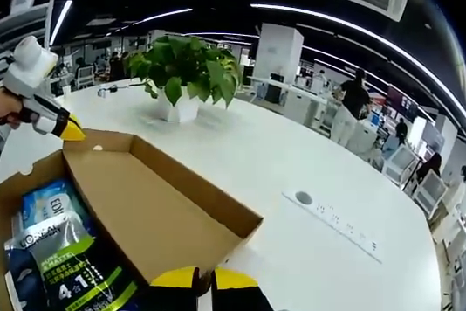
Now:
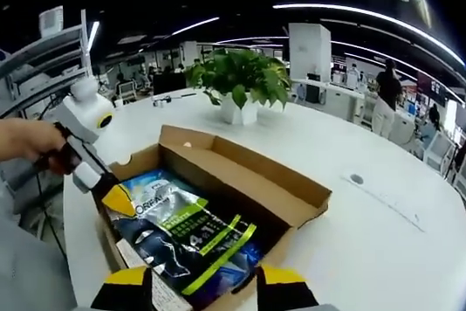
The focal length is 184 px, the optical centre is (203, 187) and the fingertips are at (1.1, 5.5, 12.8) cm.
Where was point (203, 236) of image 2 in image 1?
[74, 289]
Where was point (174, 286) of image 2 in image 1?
out of view
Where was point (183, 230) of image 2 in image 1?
[57, 275]
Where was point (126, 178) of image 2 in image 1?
[29, 190]
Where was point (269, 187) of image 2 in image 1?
[185, 208]
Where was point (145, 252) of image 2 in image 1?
[22, 294]
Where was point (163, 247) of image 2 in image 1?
[35, 291]
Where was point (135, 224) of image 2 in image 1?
[22, 257]
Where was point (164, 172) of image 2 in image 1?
[67, 184]
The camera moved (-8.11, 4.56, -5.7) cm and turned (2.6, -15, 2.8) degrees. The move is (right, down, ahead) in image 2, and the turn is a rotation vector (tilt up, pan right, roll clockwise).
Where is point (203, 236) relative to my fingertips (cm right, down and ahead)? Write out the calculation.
Match in image 1: (74, 289)
Lens distortion: too large to triangulate
Depth by eye ~ 19.6 cm
Right of the camera = (x - centre x) * depth / focal length = (203 - 203) * 19.6 / 184 = 0.0 cm
Down from the camera = (y - centre y) * depth / focal length = (236 - 187) * 19.6 / 184 = 5.2 cm
Offset = (right, down, depth) - fingertips = (0.0, 5.2, 19.6) - (1.1, 5.5, 12.8) = (-1.1, -0.3, 6.8) cm
Between the fingers? no
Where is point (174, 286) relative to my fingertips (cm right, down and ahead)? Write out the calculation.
Match in image 1: out of view, so can't triangulate
Depth by eye ~ 15.0 cm
Right of the camera ~ -2.6 cm
Down from the camera ~ 9.0 cm
Offset = (right, down, depth) - fingertips = (-2.6, 9.0, 15.0) - (1.1, 5.5, 12.8) = (-3.7, 3.5, 2.2) cm
Between the fingers? no
